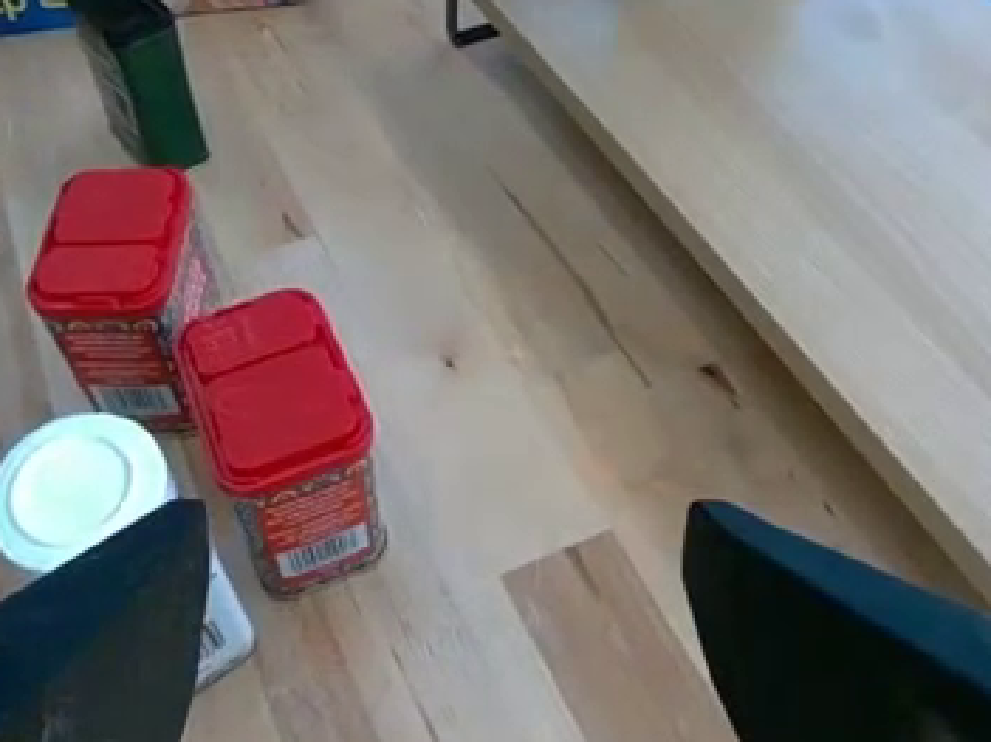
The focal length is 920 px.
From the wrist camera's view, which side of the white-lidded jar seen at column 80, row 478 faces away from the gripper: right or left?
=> left
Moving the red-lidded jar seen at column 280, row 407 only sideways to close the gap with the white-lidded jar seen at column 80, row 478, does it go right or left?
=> left
